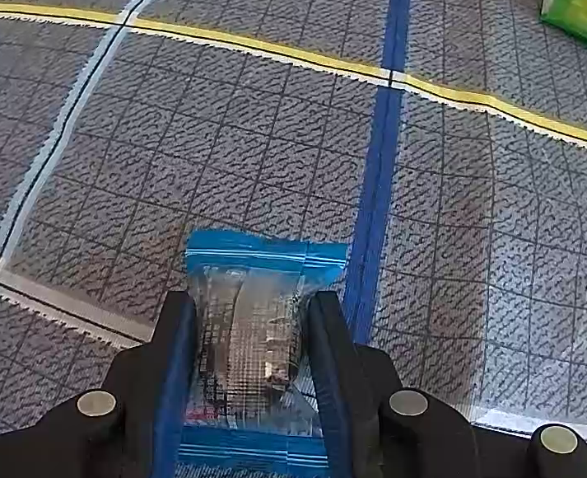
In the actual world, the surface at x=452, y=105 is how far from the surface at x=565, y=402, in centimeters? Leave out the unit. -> 10
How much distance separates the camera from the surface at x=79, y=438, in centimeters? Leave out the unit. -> 7
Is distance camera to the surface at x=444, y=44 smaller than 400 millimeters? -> yes
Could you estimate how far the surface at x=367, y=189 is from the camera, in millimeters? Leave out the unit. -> 150
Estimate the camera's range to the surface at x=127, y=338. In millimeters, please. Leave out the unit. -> 127
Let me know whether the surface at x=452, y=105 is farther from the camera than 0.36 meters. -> no
